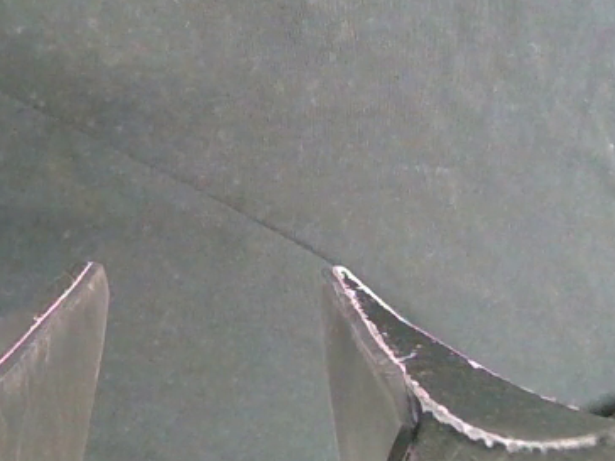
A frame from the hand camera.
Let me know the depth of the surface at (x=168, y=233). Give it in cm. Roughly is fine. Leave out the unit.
22
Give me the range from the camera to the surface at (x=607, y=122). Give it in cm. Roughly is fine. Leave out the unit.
32
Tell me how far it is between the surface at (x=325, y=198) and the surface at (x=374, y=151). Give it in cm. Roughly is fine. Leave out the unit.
3
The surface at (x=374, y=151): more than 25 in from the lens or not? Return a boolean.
False
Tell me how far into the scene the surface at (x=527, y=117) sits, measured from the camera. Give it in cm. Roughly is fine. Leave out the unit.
29
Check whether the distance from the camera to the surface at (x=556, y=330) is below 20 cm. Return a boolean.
False
